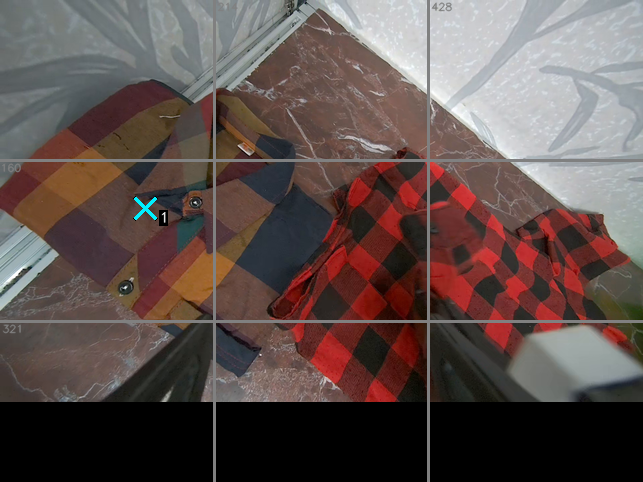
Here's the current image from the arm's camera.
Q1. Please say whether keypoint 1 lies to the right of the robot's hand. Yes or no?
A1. No

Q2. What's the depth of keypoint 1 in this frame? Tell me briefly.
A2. Looks like 23.6 centimeters.

